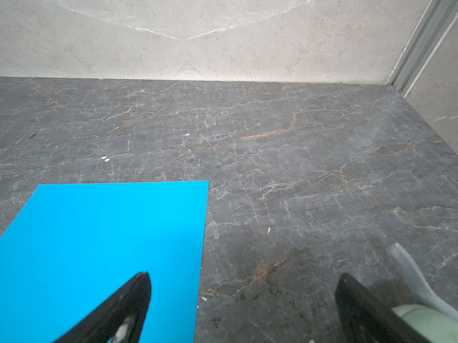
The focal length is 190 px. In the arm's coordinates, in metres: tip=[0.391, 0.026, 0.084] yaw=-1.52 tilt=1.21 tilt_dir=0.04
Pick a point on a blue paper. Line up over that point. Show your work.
Blue paper: at (86, 235)
Spot straight below the gripper: (240, 311)
Error right in the image ≈ -0.150 m
Error up in the image ≈ 0.060 m
Image right, in the arm's axes = (cos(yaw), sin(yaw)) = (cos(-1.52), sin(-1.52)) = (0.051, -0.999)
Image up, in the arm's axes = (-sin(yaw), cos(yaw)) = (0.999, 0.051)
Move = error right × image right + error up × image up = -0.150 × (0.051, -0.999) + 0.060 × (0.999, 0.051) = (0.052, 0.153) m
New position = tip + move = (0.391, 0.026) + (0.052, 0.153) = (0.443, 0.179) m
Length of the move = √(0.052² + 0.153²) = 0.162 m
Lined up before moving (within 0.02 m)? 0.162 ≥ 0.02, so no
